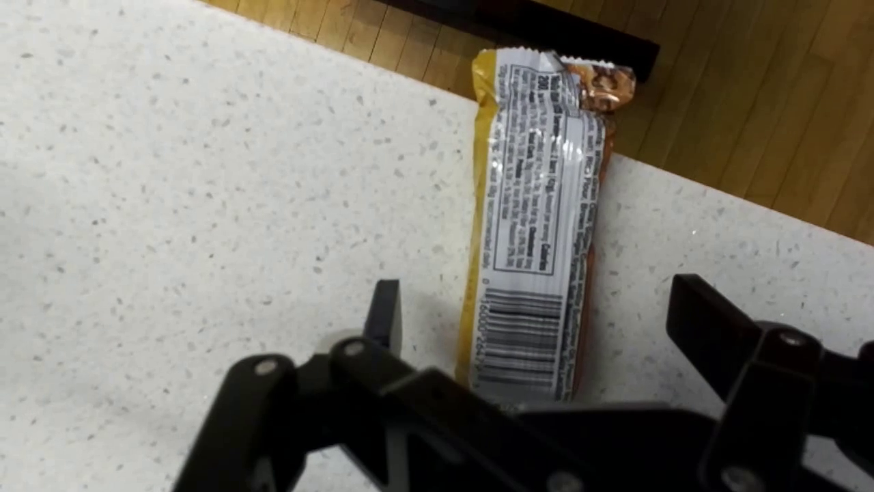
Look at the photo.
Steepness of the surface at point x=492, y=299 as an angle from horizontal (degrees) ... 11
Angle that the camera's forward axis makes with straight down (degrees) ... 7
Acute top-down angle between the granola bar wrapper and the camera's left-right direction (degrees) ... 87
